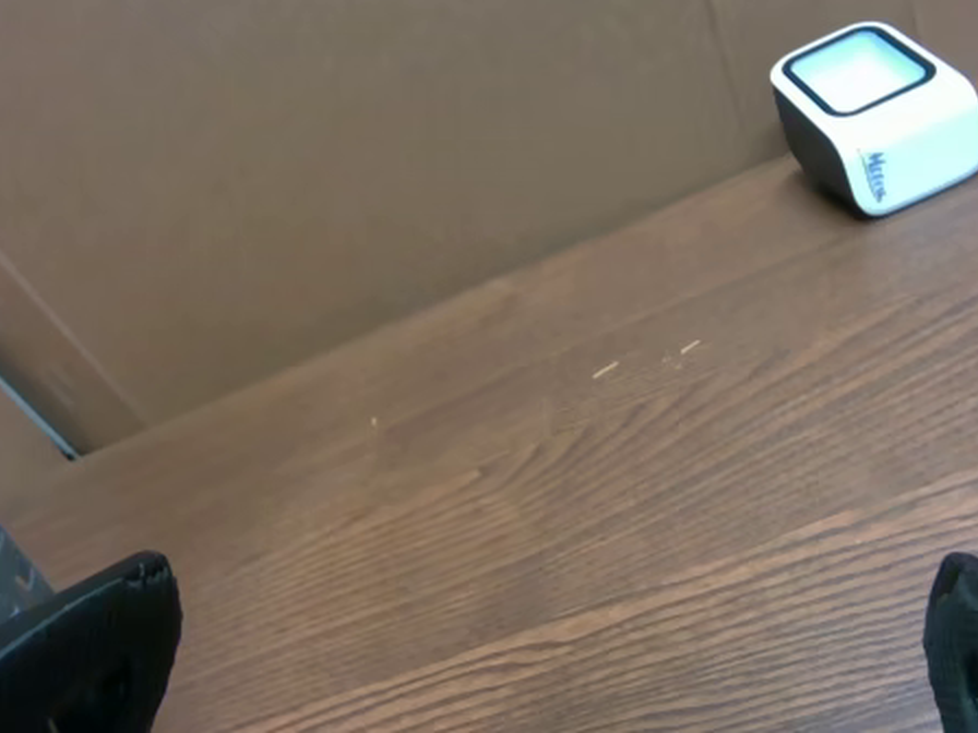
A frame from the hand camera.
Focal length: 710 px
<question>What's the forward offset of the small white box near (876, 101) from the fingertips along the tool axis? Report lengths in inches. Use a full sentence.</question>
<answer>The along-axis distance from the fingertips to the small white box near (876, 101) works out to 15.4 inches.</answer>
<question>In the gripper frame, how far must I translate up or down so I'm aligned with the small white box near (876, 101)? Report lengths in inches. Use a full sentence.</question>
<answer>Relative to where the jaws point in the wrist view, the small white box near (876, 101) is 0.6 inches up.</answer>
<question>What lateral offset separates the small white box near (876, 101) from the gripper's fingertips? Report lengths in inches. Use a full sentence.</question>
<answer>The left/right gap between the gripper fingers and the small white box near (876, 101) measures 8.2 inches to the right.</answer>
